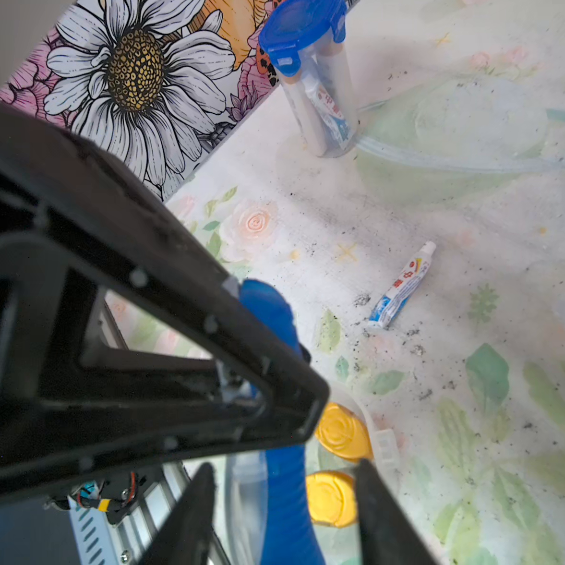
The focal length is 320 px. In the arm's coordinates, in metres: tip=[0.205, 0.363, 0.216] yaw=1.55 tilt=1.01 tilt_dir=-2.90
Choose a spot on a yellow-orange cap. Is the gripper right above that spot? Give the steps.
Yellow-orange cap: at (330, 486)
Spot straight below the gripper: (284, 474)
Offset right in the image ≈ -0.009 m (measured parallel to the ground, though from here the point appears right of the landing spot)
Offset up in the image ≈ -0.004 m
Image right, in the arm's axes = (cos(yaw), sin(yaw)) = (cos(1.55), sin(1.55)) = (0.021, 1.000)
Image up, in the arm's axes = (-sin(yaw), cos(yaw)) = (-1.000, 0.021)
Move = offset right × image right + offset up × image up = -0.009 × (0.021, 1.000) + (-0.004) × (-1.000, 0.021) = (0.004, -0.009) m
New position = tip + move = (0.205, 0.363) + (0.004, -0.009) = (0.209, 0.354) m
Distance to move = √(0.004² + (-0.009)²) = 0.010 m
Lined up (within 0.02 m)? 0.010 < 0.02, so yes
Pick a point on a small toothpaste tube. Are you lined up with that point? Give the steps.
Small toothpaste tube: at (414, 271)
Spot straight below the gripper: (284, 474)
Offset right in the image ≈ 0.055 m
Offset up in the image ≈ 0.159 m
Image right, in the arm's axes = (cos(yaw), sin(yaw)) = (cos(1.55), sin(1.55)) = (0.021, 1.000)
Image up, in the arm's axes = (-sin(yaw), cos(yaw)) = (-1.000, 0.021)
Move = offset right × image right + offset up × image up = 0.055 × (0.021, 1.000) + 0.159 × (-1.000, 0.021) = (-0.158, 0.058) m
New position = tip + move = (0.205, 0.363) + (-0.158, 0.058) = (0.047, 0.421) m
Distance to move = √((-0.158)² + 0.058²) = 0.168 m
Lined up (within 0.02 m)? 0.168 ≥ 0.02, so no
